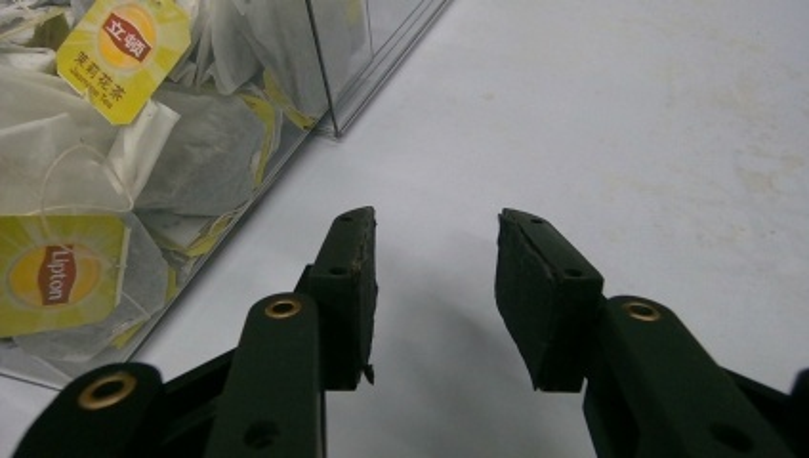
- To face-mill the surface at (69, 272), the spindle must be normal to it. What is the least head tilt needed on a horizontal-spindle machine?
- 8 degrees
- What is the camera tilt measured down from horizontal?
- 53 degrees
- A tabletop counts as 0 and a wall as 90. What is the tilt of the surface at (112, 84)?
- 38 degrees
